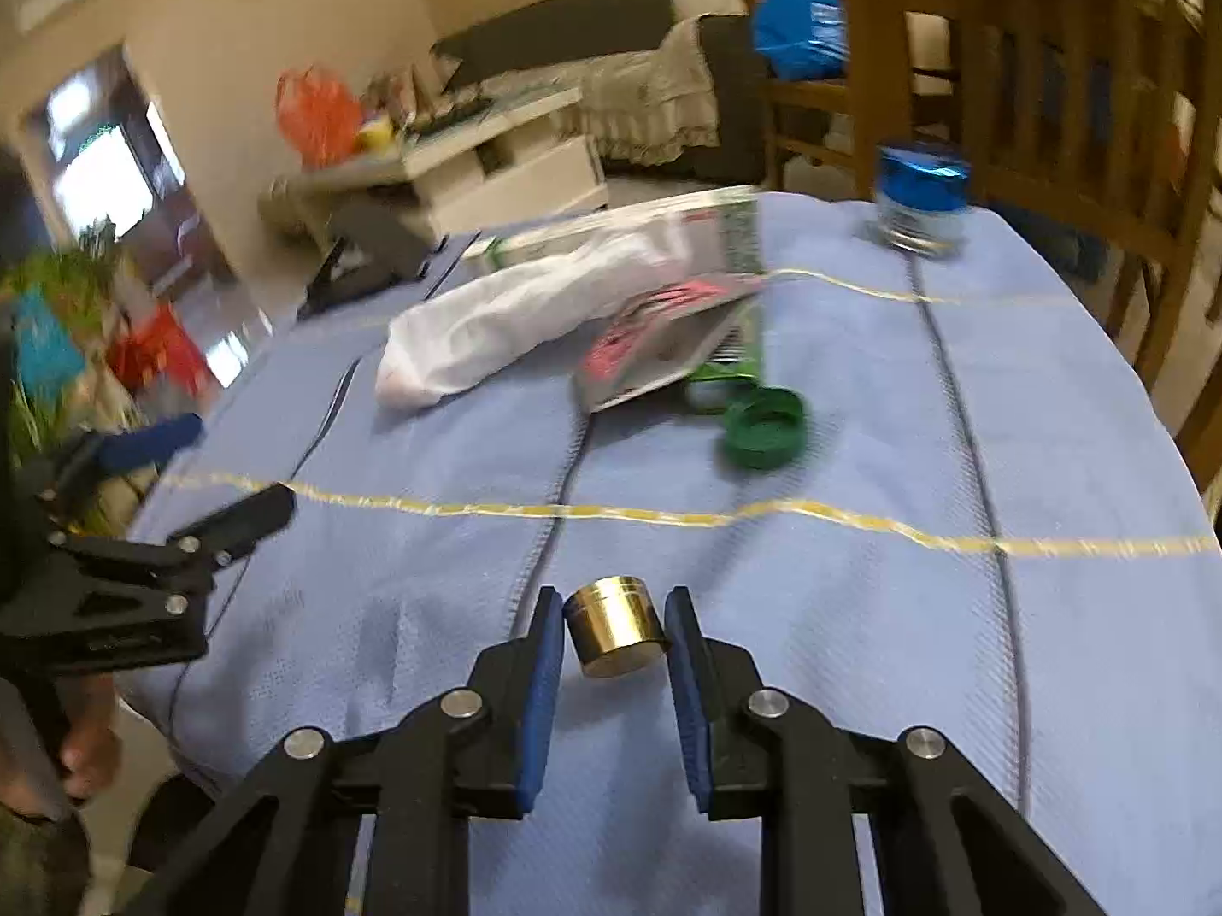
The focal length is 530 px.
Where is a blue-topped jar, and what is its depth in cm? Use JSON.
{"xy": [925, 180], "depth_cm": 22.6}
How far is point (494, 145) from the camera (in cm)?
125.4
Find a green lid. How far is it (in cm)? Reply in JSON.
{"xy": [764, 427], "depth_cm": 18.2}
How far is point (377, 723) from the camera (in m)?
0.151
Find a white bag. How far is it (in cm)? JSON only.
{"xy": [465, 335], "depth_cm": 24.3}
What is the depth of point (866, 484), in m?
0.170
